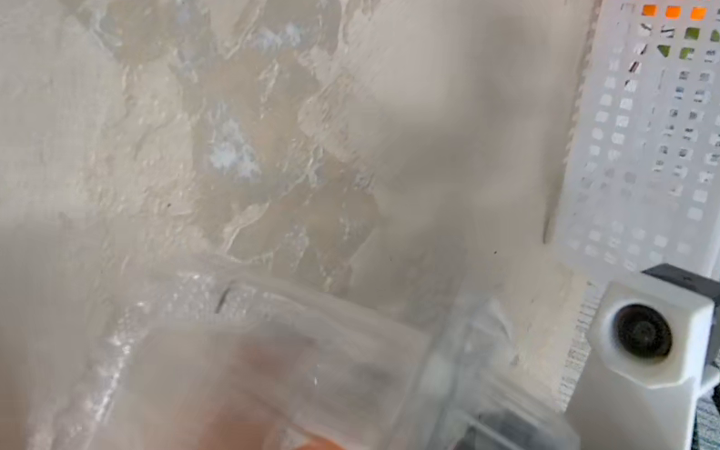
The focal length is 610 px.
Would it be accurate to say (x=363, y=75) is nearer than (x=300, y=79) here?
No

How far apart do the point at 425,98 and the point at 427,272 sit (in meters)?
0.08

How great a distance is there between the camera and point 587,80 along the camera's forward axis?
43.3 centimetres

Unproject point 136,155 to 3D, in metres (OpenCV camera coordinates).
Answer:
(-0.054, -0.015, 0.145)

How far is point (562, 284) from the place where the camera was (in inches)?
20.88

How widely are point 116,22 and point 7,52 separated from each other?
0.03m

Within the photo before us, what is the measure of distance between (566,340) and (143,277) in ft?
1.68

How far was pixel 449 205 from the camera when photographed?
301 millimetres

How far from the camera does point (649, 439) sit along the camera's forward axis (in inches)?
9.19

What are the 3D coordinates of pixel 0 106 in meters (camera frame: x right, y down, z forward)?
(-0.071, -0.021, 0.116)

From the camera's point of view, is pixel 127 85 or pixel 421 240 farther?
pixel 421 240

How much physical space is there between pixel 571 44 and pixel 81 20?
33.3 cm

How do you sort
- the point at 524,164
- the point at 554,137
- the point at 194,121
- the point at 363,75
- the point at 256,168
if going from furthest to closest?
the point at 554,137, the point at 524,164, the point at 363,75, the point at 256,168, the point at 194,121

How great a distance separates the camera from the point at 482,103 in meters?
0.30

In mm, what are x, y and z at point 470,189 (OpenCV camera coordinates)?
(54, -16, 318)

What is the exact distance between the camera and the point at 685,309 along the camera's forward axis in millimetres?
219

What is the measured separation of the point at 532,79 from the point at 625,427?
187mm

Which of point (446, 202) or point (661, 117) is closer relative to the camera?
point (446, 202)

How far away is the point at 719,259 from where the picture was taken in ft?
1.25

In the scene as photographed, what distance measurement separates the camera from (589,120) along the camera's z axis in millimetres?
434

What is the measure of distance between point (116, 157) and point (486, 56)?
0.20 metres

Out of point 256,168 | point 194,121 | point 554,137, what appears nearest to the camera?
point 194,121

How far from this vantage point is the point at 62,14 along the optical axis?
122mm
